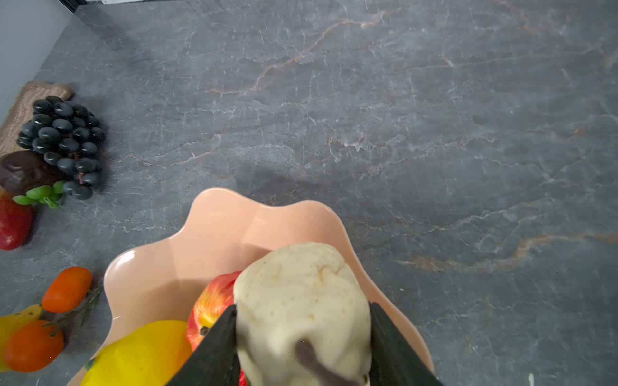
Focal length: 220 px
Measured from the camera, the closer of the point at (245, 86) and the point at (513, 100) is the point at (513, 100).
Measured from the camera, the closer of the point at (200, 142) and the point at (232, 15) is the point at (200, 142).
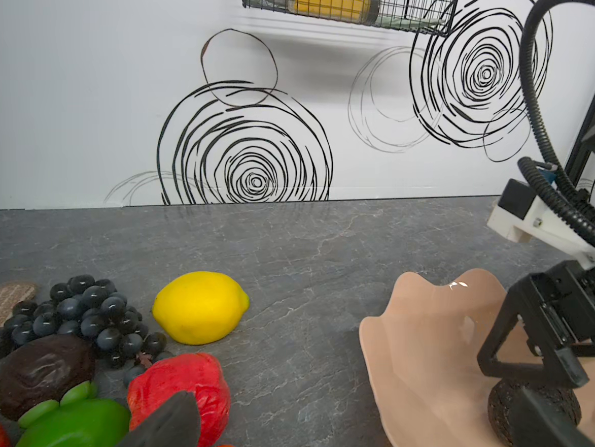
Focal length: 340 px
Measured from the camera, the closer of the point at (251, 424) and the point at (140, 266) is the point at (251, 424).
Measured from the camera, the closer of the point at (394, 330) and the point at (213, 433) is the point at (213, 433).
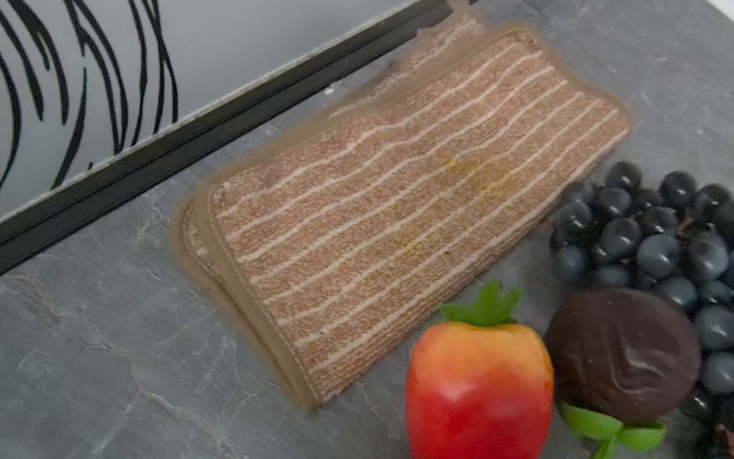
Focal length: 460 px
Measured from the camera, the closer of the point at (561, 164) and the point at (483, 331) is the point at (483, 331).
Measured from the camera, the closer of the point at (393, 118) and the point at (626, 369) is the point at (626, 369).
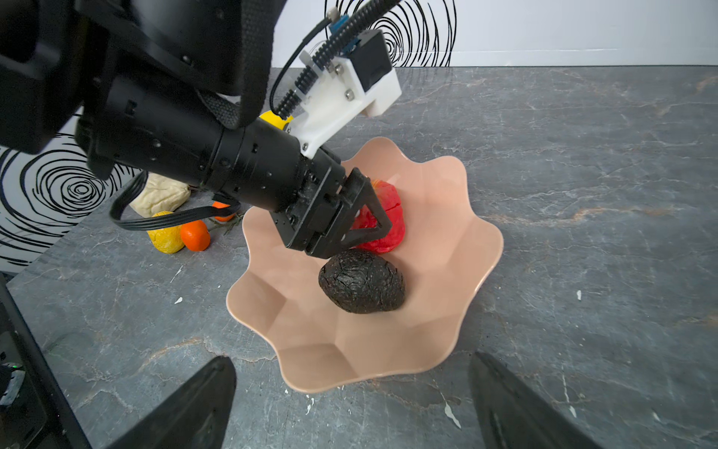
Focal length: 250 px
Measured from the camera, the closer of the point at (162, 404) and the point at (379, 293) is the point at (162, 404).
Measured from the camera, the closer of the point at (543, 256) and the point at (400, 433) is the point at (400, 433).
